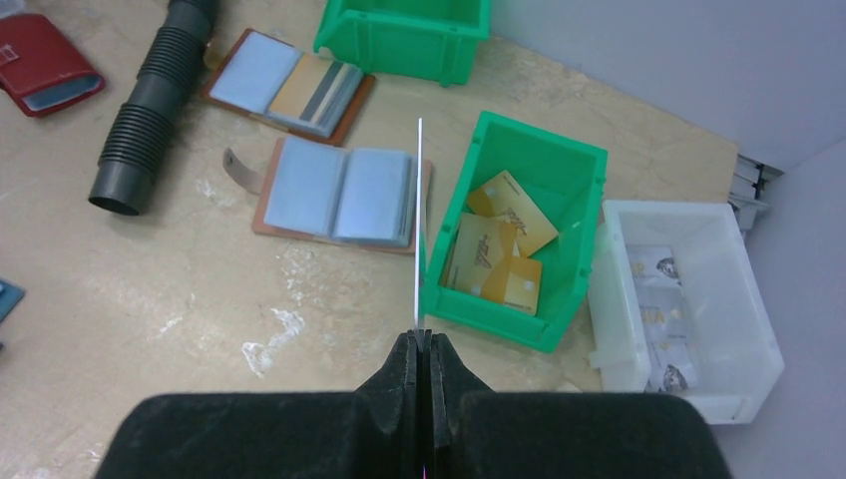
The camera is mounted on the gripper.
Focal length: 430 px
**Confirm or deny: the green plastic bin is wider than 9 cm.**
Yes.

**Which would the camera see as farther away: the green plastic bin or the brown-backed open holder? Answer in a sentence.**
The brown-backed open holder is the farther one.

